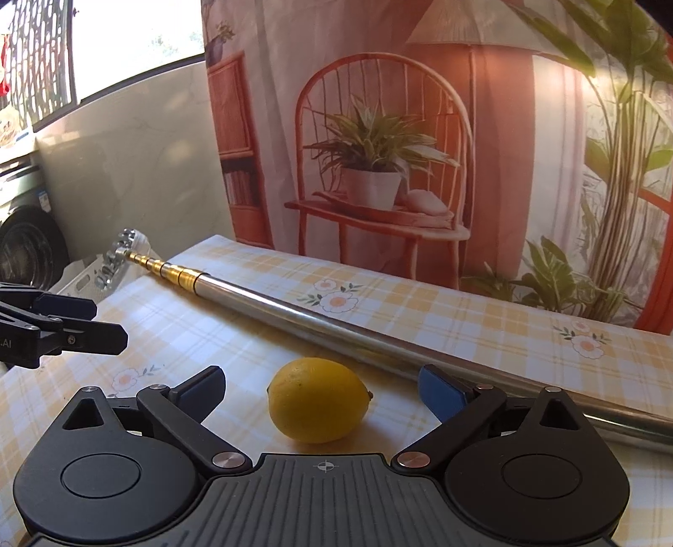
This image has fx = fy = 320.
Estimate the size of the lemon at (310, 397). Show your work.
True size ≈ 5.8 cm
Opposite edges: (273, 378), (358, 423)
Apparent size = √((358 − 273)² + (423 − 378)²) = 96 px
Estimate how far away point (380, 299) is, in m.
0.331
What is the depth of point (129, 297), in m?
0.390
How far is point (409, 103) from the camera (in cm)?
48.9
